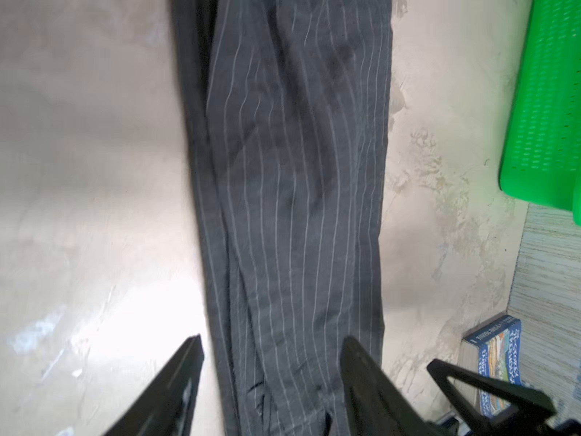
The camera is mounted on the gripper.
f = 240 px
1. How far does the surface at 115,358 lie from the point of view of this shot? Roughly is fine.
15 centimeters.
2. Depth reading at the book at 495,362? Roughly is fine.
48 centimeters.
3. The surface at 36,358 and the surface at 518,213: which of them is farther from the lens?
The surface at 518,213.
